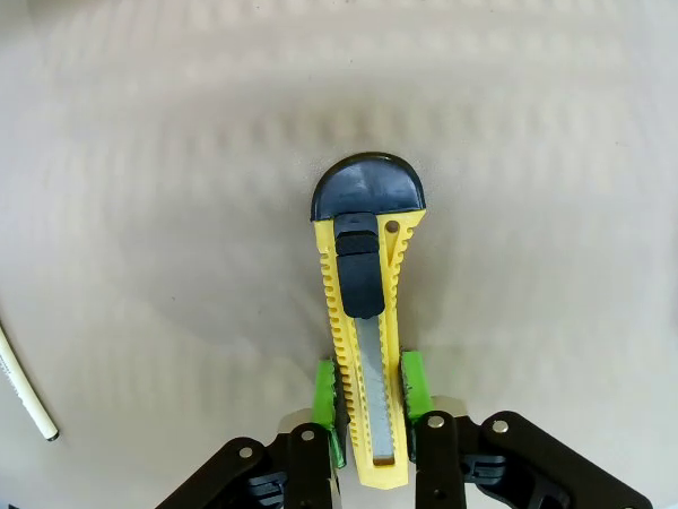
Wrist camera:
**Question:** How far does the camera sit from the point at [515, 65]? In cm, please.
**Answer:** Maybe 12.2 cm.

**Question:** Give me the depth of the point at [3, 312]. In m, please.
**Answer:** 0.164 m, roughly.

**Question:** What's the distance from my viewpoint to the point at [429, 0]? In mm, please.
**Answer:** About 118 mm.

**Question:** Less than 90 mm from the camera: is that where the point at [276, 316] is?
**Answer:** nope

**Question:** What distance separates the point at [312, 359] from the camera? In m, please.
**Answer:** The depth is 0.158 m.

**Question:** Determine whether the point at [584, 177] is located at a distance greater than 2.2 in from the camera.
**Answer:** yep

